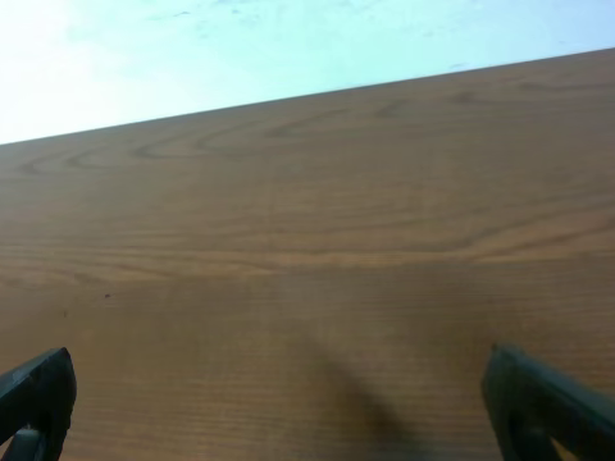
quick check: the spot at pixel 26,291 or the spot at pixel 153,418 closer to cam? Answer: The spot at pixel 153,418.
If I'm looking through this camera, how far away is the spot at pixel 297,291 (mm)? Answer: About 319mm.
How far is the spot at pixel 442,210 from me, looking through this camera (mm)? Answer: About 363mm.
Is distance camera to the spot at pixel 151,354 smaller than 210mm? Write 1 for yes and 0 for no. Answer: 0
Which is farther away in this picture, the spot at pixel 458,24 or the spot at pixel 583,328? Answer: The spot at pixel 458,24.
